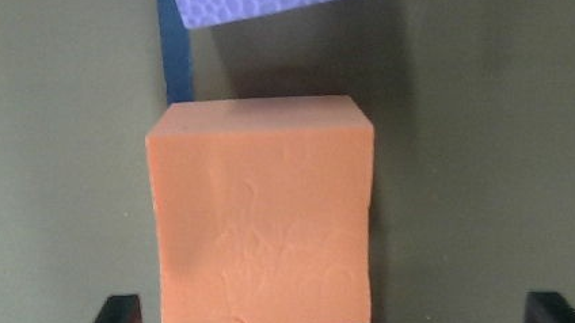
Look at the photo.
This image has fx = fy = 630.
The distance from the fingertips to the orange block @ (262, 181) is 38mm.
